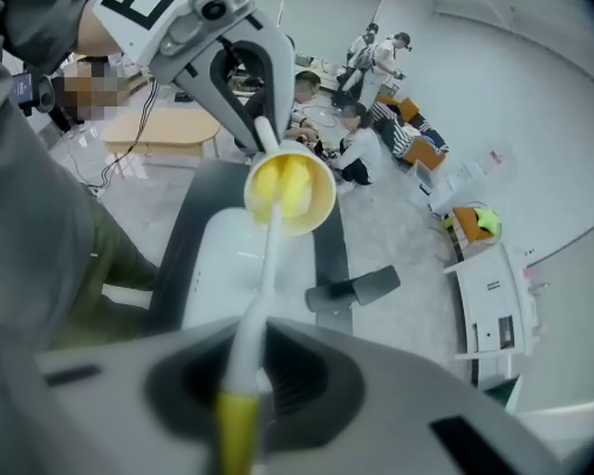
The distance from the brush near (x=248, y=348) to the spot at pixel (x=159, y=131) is 149.8 cm.
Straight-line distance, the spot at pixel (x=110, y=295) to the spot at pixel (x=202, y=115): 158.4 cm.
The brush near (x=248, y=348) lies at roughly 8.4 cm from the camera.
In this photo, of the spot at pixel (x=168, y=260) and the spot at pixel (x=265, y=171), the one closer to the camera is the spot at pixel (x=265, y=171).
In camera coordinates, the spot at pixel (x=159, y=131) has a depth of 90.6 cm.
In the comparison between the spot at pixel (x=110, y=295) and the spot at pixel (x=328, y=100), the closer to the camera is the spot at pixel (x=110, y=295).
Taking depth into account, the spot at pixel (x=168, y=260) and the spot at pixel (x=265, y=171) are 38.0 cm apart.
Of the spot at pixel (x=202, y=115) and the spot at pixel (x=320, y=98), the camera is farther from the spot at pixel (x=320, y=98).
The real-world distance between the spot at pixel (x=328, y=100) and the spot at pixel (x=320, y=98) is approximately 19.0 cm.
